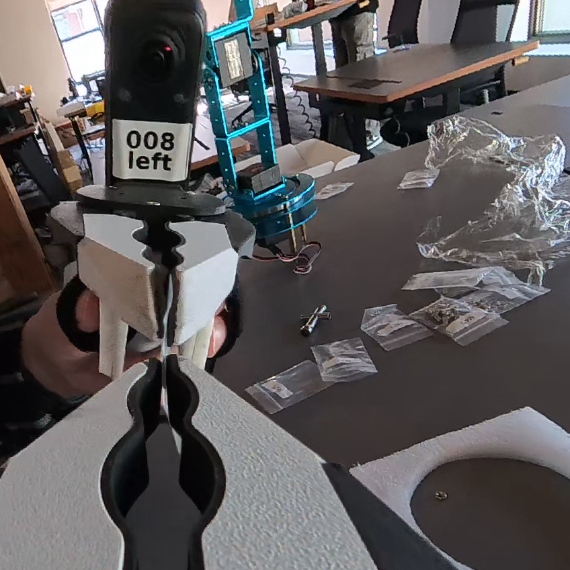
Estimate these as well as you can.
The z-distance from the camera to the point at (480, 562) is 27.0cm.
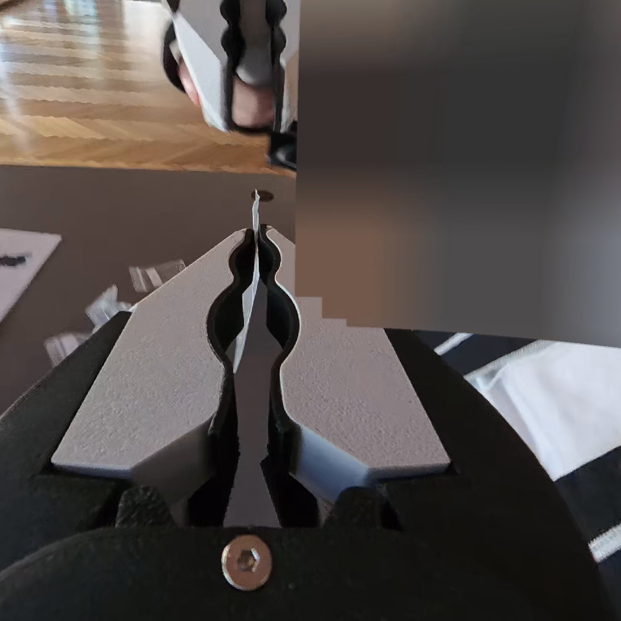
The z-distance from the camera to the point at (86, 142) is 292.5cm.
